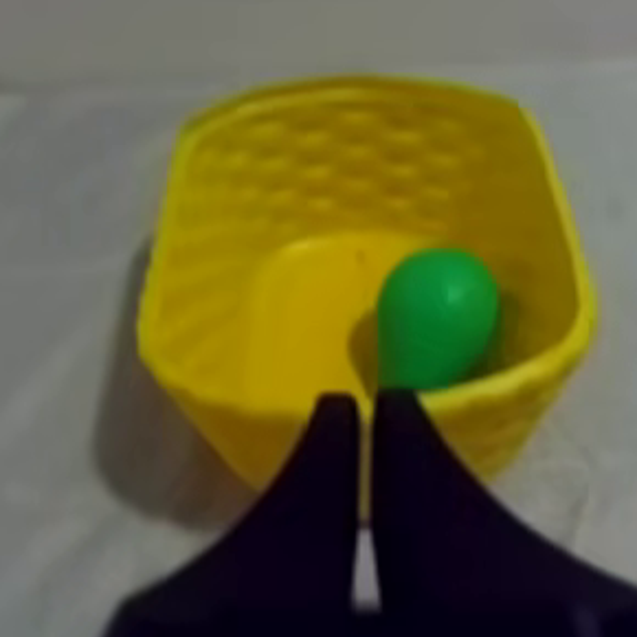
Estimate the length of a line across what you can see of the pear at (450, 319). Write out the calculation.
Real span: about 6.3 cm
Edges: (376, 319), (499, 319)
Apparent span = 499 - 376 = 123 px
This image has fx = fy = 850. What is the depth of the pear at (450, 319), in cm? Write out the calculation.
Depth = focal length * real span / apparent span = 850 * 6.3 / 123 = 43.5 cm
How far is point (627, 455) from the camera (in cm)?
41.0
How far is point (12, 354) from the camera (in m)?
0.49
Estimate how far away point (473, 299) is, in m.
0.42
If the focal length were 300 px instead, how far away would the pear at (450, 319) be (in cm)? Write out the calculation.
Depth = focal length * real span / apparent span = 300 * 6.3 / 123 = 15.4 cm
